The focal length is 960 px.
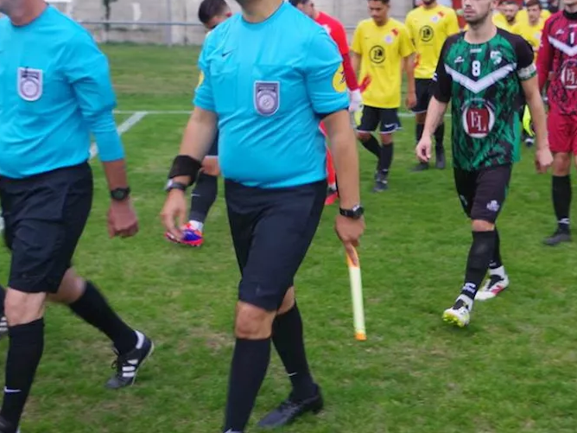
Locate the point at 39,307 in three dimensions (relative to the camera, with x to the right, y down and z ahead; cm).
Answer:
(-107, 39, 423)

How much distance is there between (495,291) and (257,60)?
3.07 metres

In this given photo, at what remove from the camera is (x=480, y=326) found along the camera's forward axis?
5.86m

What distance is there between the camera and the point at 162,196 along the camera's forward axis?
9.72 metres

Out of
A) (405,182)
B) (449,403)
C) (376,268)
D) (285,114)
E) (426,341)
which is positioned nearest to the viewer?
(285,114)

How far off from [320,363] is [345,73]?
399 centimetres

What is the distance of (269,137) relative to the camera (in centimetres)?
392

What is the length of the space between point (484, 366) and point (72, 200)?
2.40m

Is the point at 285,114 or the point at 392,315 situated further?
the point at 392,315

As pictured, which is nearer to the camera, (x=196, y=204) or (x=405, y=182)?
(x=196, y=204)

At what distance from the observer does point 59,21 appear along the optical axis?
4239mm

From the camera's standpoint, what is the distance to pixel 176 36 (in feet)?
95.0

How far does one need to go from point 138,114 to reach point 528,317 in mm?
10410

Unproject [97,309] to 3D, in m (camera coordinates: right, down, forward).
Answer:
(-0.94, 0.46, 4.85)

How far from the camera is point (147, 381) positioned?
16.9 ft

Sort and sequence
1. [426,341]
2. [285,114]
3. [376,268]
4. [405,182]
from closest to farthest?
1. [285,114]
2. [426,341]
3. [376,268]
4. [405,182]

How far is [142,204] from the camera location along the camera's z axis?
9426 millimetres

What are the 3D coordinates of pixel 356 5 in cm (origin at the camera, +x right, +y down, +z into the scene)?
(203, -631, 2835)

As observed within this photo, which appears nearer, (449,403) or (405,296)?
(449,403)

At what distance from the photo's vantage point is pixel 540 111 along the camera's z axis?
5909 millimetres

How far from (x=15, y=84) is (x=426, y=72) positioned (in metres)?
7.61

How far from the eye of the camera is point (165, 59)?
24296mm

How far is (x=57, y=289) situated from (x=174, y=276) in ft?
8.49
